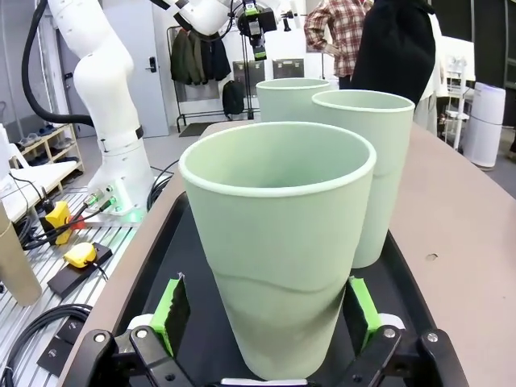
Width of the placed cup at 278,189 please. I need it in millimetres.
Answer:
69 millimetres or so.
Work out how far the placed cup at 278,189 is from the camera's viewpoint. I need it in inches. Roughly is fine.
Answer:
Around 4 inches.
